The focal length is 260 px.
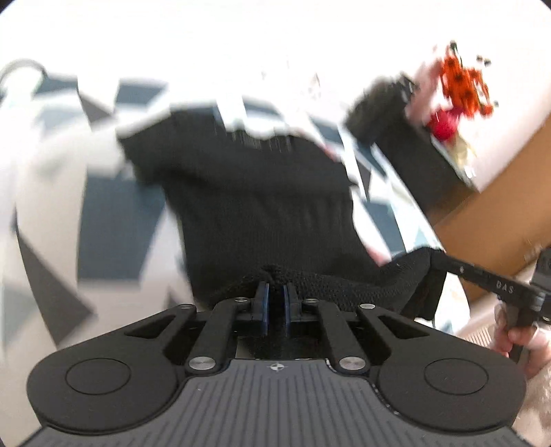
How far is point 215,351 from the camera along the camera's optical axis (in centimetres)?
6.4

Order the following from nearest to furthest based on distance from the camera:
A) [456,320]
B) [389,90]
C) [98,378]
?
[98,378]
[456,320]
[389,90]

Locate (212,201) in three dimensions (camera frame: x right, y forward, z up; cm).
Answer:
(-7.5, 29.4, 3.0)

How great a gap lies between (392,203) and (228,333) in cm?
56.3

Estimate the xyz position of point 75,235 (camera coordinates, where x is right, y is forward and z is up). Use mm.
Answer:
(-202, 201, -9)

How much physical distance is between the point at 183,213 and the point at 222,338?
22.3cm

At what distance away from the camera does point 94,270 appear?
7.66 inches

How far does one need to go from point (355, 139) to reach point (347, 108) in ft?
0.299

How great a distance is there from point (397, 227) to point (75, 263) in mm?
542

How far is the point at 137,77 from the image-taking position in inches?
15.34

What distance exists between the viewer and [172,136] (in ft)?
1.040

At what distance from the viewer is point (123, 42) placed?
1.039 feet

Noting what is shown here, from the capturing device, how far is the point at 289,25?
405mm

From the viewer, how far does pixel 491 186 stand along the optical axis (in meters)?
1.564

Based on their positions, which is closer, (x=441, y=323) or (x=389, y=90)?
(x=441, y=323)

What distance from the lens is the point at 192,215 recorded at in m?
0.273

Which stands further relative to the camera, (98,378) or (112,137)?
(112,137)

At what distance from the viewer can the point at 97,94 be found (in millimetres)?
329

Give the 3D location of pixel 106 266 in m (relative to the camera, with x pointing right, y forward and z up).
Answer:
(-0.161, 0.203, -0.038)

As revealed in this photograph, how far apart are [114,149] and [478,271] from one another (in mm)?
481

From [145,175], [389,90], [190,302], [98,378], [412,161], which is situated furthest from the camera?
[412,161]

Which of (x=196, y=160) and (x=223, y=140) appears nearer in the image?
(x=196, y=160)

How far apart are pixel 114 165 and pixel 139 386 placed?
30.7 cm
